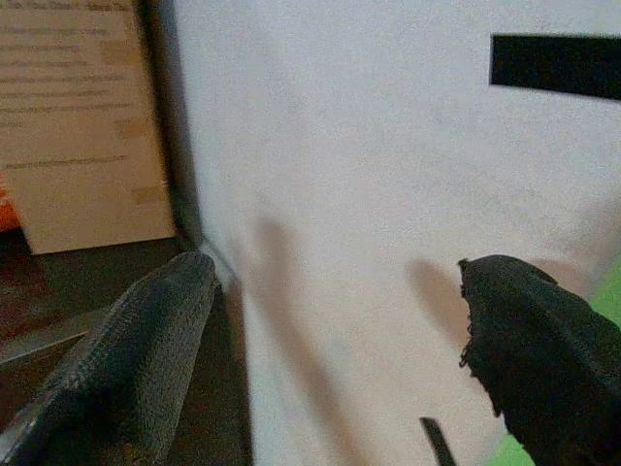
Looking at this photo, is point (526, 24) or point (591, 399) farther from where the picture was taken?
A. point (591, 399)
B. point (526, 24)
B
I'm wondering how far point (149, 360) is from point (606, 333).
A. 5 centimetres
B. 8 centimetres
B
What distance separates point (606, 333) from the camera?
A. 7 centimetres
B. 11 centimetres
A
